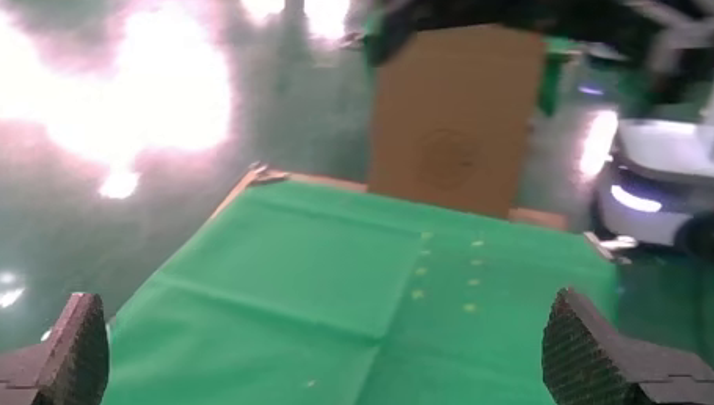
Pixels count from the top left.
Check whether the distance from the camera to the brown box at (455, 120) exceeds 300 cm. No.
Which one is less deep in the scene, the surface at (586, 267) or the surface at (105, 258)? It looks like the surface at (586, 267) is nearer.
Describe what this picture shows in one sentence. A blurry view between two dark gripper fingers shows a creased green cloth clipped over a flat surface, with a brown cardboard object standing behind it and bright lights reflecting off a shiny green floor.
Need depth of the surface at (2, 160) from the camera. 280 cm or so.
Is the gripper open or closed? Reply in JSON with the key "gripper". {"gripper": "open"}
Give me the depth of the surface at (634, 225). Maybe 239 cm.
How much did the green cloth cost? The photo can't tell.
